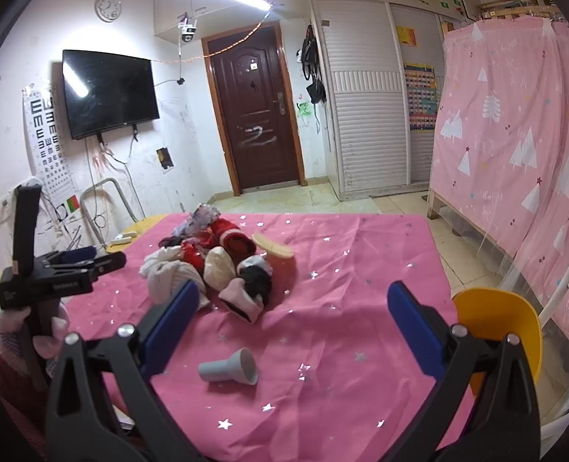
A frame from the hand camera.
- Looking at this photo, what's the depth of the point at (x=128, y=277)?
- 32.6 cm
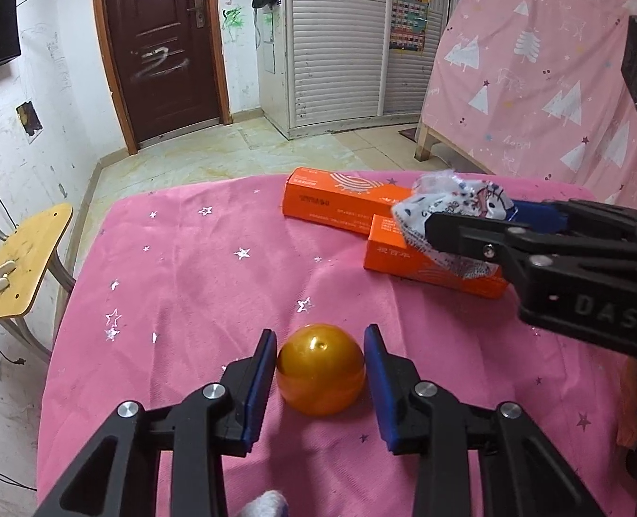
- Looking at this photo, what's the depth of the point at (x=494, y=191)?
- 12.5 cm
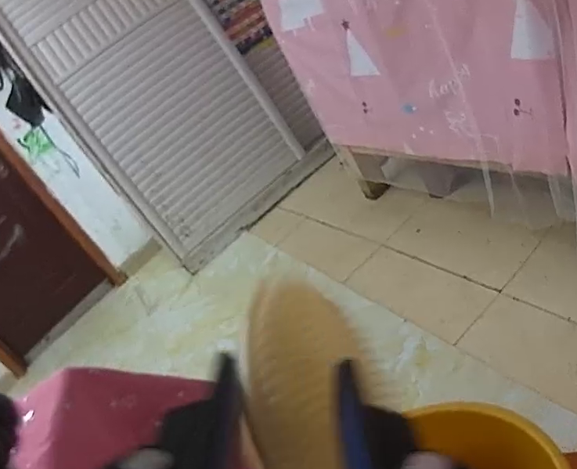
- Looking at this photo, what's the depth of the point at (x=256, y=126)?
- 214.8 cm
